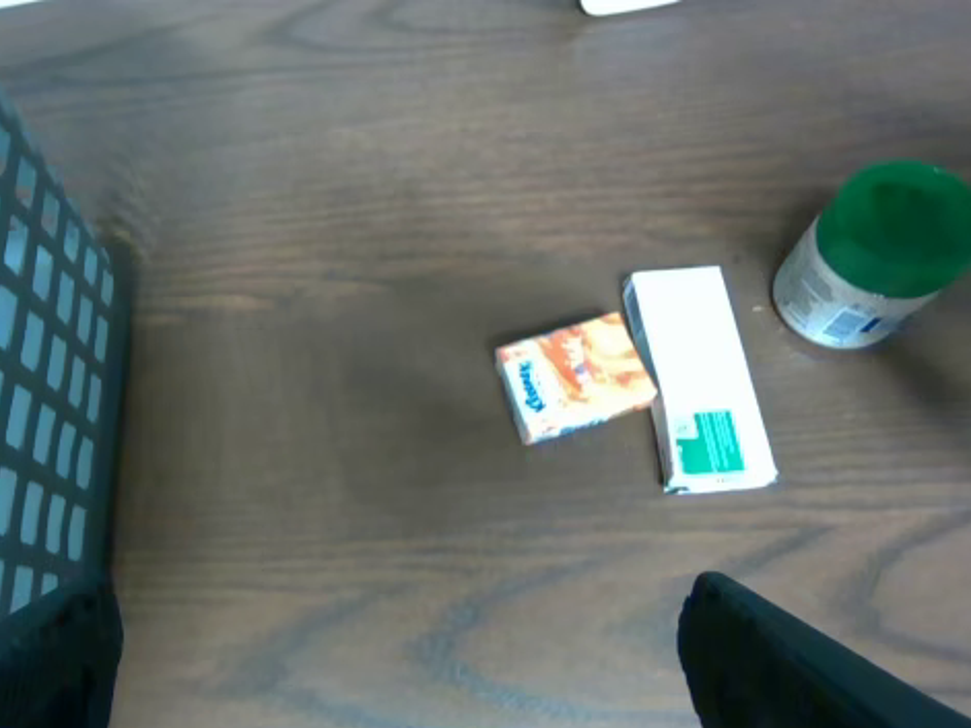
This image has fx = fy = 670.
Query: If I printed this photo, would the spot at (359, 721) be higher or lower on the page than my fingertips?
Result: lower
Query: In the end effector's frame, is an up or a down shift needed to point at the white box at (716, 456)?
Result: down
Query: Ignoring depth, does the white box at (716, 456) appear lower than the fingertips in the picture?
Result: no
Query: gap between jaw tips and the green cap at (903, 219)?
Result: 342 millimeters
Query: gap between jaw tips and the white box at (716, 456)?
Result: 295 millimeters
